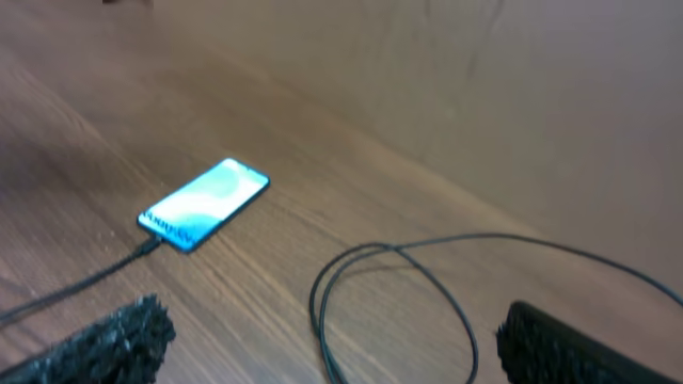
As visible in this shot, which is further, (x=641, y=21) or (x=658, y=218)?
(x=658, y=218)

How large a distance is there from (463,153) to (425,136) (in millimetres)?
74

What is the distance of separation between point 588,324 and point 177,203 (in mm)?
531

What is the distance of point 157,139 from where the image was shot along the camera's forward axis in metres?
0.50

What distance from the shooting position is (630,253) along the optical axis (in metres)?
0.51

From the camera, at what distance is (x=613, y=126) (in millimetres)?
463

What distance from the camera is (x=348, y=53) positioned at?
0.65 metres

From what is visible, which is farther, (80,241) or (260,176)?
(260,176)

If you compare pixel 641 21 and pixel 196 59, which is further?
pixel 196 59

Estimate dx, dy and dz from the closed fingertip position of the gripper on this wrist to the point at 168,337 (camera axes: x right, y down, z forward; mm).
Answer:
(-47, 6, 1)

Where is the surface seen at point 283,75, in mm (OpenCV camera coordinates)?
(-121, -252, 755)

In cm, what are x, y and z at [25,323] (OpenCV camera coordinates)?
(-25.3, 10.8, 27.7)

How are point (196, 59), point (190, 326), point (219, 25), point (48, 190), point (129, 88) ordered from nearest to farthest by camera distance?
point (190, 326) < point (48, 190) < point (129, 88) < point (196, 59) < point (219, 25)

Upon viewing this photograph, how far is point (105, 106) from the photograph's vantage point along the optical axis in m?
0.53

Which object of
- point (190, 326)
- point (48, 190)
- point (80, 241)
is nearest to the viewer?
point (190, 326)

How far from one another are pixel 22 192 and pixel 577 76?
691 mm

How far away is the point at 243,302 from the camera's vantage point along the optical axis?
33.9 cm

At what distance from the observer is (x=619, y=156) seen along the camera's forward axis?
18.57 inches

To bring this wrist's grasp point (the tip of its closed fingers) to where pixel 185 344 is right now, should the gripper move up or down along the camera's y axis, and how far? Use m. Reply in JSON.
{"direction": "down", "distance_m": 0.097}

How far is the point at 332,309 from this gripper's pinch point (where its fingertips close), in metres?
0.28

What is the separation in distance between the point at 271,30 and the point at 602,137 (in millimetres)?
627

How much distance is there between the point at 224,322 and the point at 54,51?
24.51 inches

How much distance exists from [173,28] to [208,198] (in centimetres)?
63.7

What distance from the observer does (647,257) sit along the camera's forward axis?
19.52 inches

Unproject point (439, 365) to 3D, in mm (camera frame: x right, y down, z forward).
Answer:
(99, 173, 340)

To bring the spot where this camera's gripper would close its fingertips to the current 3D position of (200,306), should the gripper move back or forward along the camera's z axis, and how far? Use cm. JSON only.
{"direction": "forward", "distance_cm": 22.9}

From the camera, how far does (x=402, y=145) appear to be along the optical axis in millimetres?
653
